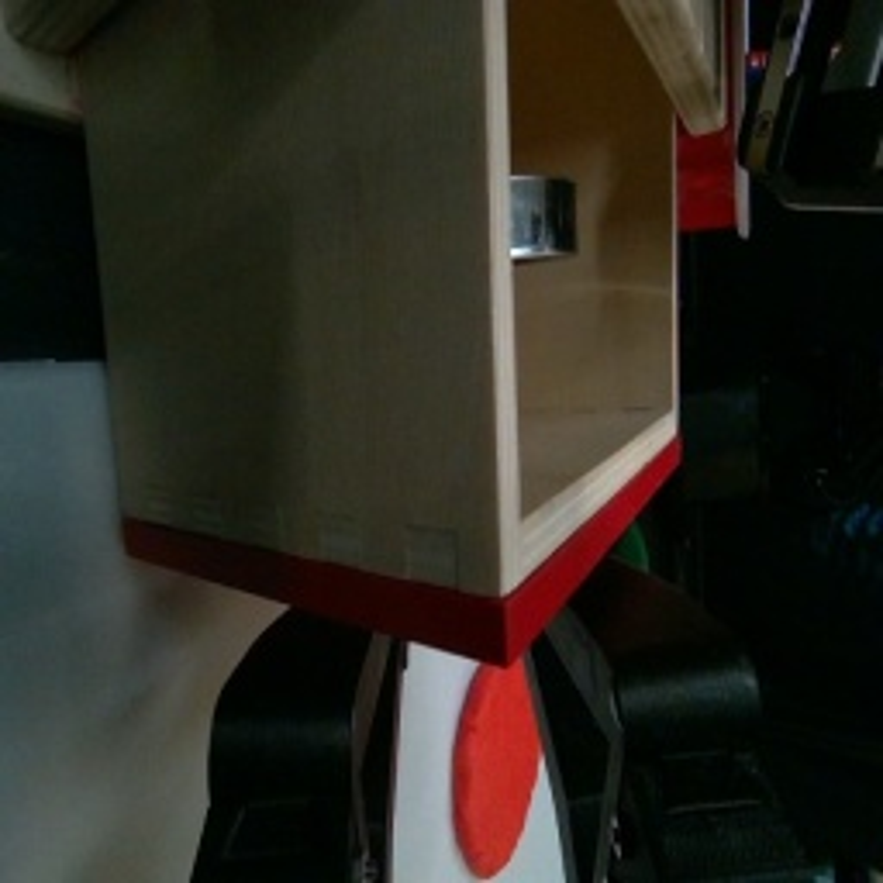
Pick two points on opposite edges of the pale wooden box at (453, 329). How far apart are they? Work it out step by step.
True span ≈ 11.5 cm
Endpoints: (108, 329), (674, 329)
Span in pixels = 674 - 108 = 566 px
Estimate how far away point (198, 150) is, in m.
0.07
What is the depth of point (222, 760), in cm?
6.9
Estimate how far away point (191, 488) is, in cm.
8.4
